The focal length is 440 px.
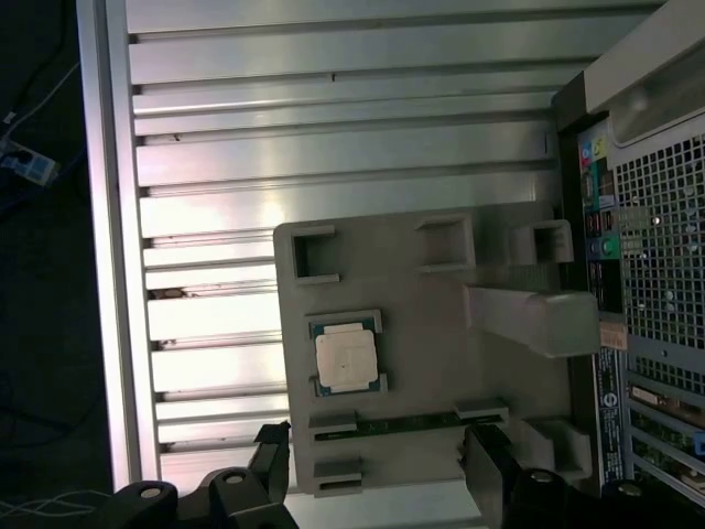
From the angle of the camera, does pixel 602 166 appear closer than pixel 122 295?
Yes

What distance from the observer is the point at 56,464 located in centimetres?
114.6

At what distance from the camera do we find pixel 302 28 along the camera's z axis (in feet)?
1.105

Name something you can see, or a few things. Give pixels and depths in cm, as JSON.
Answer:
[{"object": "tray", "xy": [440, 285], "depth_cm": 33.4}, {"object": "cpu", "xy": [346, 358], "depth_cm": 31.7}]

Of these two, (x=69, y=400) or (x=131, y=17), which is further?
(x=69, y=400)

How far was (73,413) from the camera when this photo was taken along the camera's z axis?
44.98 inches

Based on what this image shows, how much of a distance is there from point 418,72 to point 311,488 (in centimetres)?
33.3

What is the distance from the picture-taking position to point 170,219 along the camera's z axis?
0.335 metres

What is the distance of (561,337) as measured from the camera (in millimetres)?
196

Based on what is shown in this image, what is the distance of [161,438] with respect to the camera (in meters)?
0.336

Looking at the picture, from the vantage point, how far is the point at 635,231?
27.1 centimetres

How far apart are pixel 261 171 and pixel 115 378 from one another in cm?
19.5

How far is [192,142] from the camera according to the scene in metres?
0.335

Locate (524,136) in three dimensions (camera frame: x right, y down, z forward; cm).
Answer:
(13.6, -10.5, 34.1)

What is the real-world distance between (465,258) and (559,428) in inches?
5.91

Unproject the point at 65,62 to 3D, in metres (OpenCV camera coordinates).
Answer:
(-0.760, -0.550, 1.140)

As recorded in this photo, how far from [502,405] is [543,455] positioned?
42 millimetres

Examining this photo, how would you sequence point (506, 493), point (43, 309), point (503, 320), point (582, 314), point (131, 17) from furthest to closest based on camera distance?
1. point (43, 309)
2. point (131, 17)
3. point (503, 320)
4. point (582, 314)
5. point (506, 493)
